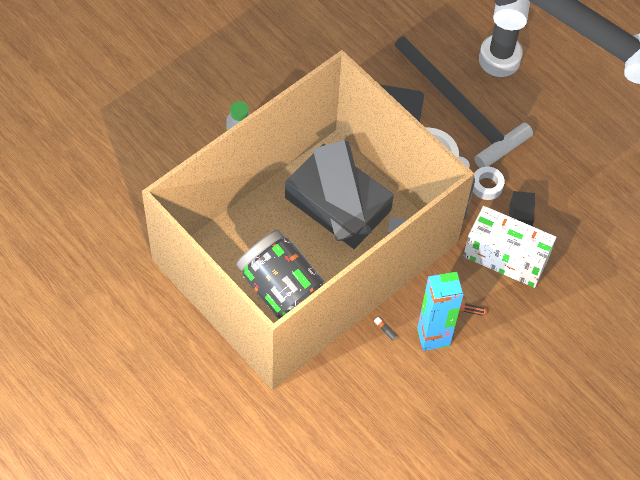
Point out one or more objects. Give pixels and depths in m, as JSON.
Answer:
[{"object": "box", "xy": [439, 310], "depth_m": 2.157}]

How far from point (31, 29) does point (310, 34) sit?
493 millimetres

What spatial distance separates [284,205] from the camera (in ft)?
7.86

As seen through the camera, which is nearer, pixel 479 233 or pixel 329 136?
pixel 479 233

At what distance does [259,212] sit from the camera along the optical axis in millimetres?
2388

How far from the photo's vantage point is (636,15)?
2611 mm

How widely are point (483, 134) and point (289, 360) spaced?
1.822ft

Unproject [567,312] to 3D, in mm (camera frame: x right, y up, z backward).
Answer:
(397, -116, -2321)

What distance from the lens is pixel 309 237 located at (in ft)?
7.77

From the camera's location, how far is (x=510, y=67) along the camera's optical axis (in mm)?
2512

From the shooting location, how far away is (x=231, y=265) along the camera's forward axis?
2.34 m

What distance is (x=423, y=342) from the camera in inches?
89.05

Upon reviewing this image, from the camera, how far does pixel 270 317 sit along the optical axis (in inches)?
90.42

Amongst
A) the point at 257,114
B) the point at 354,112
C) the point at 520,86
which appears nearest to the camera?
the point at 257,114

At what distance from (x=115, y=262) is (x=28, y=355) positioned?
0.680 ft

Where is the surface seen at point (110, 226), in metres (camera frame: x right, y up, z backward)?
(-0.343, 0.022, -2.370)

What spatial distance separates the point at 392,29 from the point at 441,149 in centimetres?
44.8
